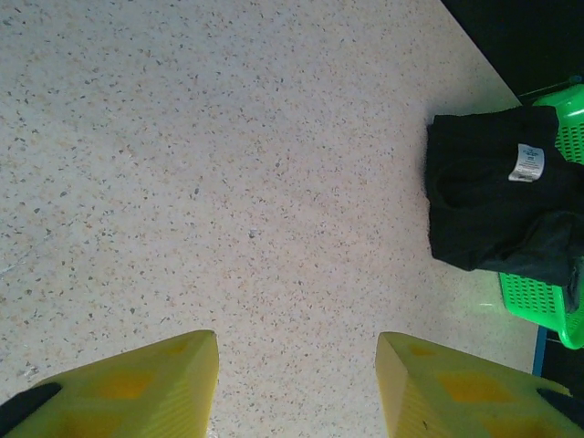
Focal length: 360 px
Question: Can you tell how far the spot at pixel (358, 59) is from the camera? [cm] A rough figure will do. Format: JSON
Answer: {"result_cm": 41}

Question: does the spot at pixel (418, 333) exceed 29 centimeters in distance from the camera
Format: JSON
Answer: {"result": true}

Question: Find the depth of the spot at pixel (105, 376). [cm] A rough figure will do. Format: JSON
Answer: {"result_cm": 7}

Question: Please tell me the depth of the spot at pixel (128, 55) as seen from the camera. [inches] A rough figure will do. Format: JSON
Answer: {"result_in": 10}

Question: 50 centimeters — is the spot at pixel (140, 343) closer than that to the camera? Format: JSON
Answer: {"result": true}

